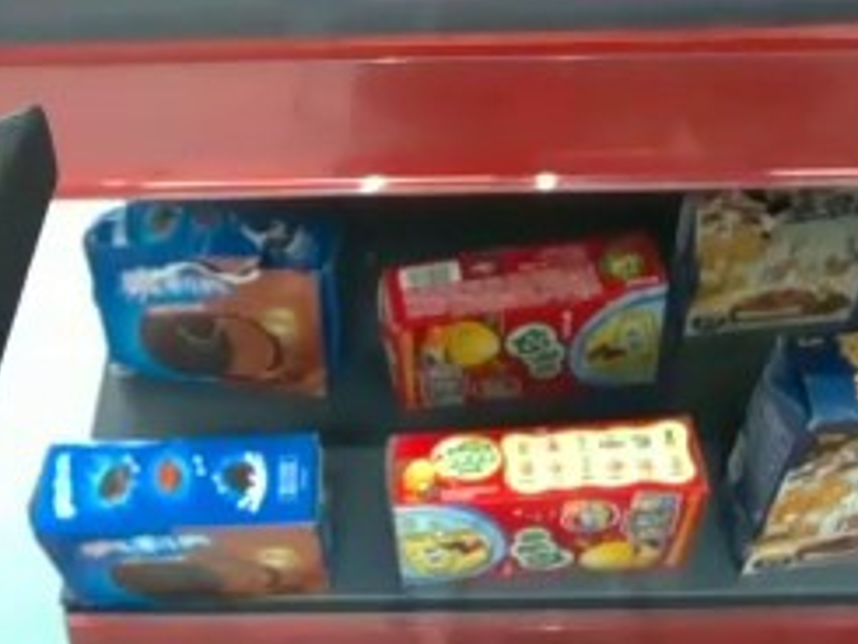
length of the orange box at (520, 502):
0.14 meters
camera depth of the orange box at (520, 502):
0.52 meters
